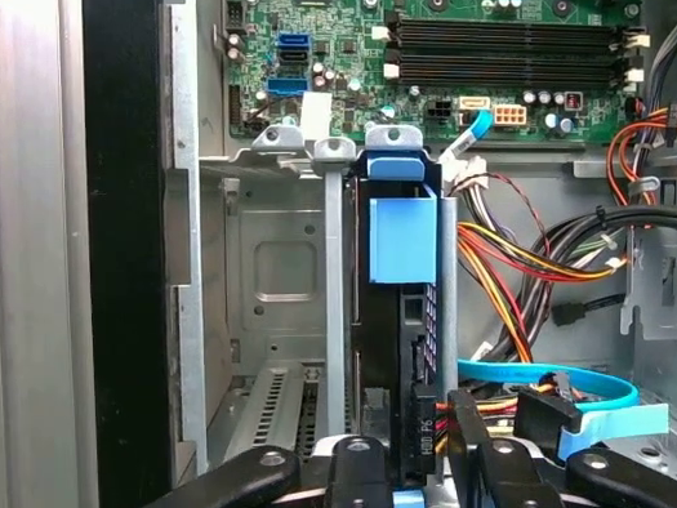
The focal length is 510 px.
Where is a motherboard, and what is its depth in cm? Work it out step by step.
Position in the image: (419, 13)
Opposite edges: (225, 21), (637, 21)
Size in the image = 637 - 225 = 412 px
True size: about 23.9 cm
Depth = focal length * true size / size in the image = 510 * 23.9 / 412 = 29.6 cm
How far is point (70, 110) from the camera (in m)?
0.295
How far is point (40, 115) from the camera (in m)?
0.293
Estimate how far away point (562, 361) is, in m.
0.325
